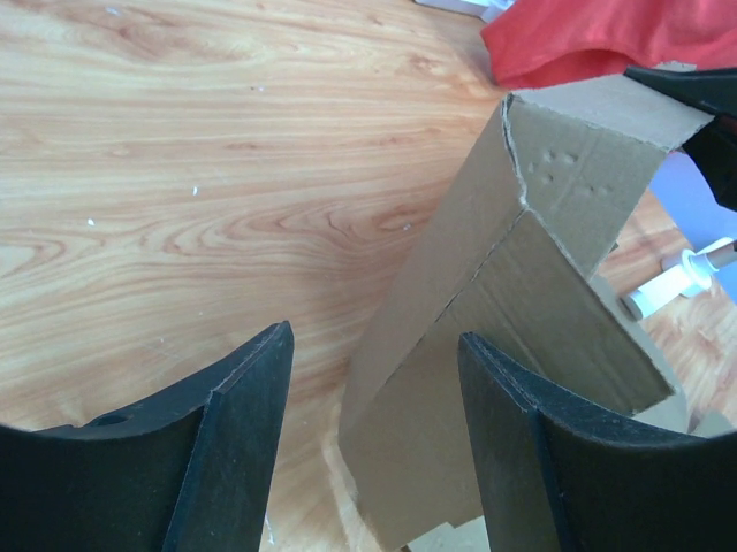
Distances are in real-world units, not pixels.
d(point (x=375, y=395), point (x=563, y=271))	11.0 centimetres
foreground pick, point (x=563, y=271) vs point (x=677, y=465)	point (x=677, y=465)
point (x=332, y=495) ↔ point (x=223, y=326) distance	11.1 centimetres
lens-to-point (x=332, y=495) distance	24.1 centimetres
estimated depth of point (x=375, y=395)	20.0 centimetres
